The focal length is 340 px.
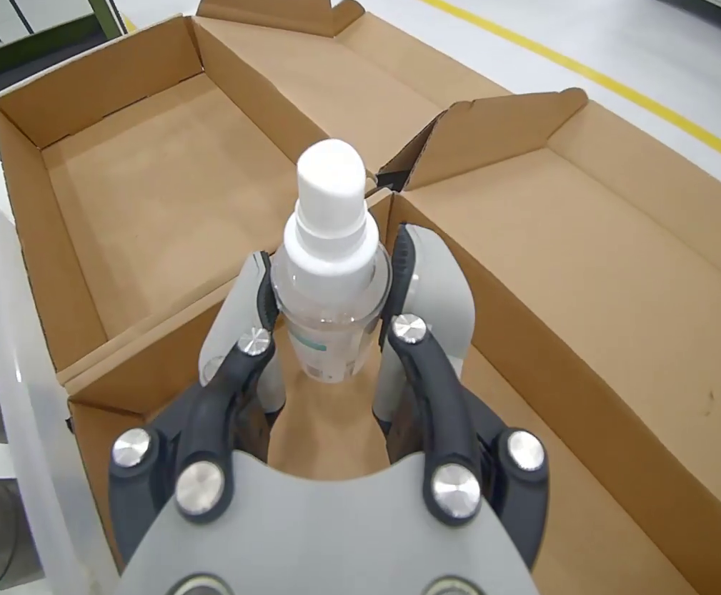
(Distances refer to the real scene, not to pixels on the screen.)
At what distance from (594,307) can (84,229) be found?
0.393 meters

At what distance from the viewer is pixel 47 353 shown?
167 millimetres

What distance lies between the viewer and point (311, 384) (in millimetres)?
232

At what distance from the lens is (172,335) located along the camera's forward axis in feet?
0.596

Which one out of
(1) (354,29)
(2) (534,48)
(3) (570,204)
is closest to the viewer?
(3) (570,204)

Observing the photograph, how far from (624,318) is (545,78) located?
1599 millimetres

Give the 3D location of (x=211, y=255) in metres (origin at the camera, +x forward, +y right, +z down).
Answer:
(0.269, -0.122, -0.033)

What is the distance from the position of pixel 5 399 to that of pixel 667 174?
0.468 metres

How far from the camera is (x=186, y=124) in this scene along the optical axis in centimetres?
33.2

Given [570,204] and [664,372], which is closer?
[664,372]

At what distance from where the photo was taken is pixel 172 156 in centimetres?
31.3

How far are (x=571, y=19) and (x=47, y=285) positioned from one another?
7.876 feet

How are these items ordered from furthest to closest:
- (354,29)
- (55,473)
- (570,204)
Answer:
1. (354,29)
2. (570,204)
3. (55,473)

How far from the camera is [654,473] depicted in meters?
0.173

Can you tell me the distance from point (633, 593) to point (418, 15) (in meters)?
2.094

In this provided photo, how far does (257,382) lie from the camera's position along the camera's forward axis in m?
0.086

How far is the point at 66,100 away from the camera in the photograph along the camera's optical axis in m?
0.303

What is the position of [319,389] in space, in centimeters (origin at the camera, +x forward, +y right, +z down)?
(23.1, -2.8, 6.0)

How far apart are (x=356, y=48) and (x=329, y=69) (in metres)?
0.139

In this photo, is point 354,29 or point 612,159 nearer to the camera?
point 612,159

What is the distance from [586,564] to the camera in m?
0.194

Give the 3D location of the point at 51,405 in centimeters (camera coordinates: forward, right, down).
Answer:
(14.9, -14.1, 5.0)

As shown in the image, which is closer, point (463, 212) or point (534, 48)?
point (463, 212)
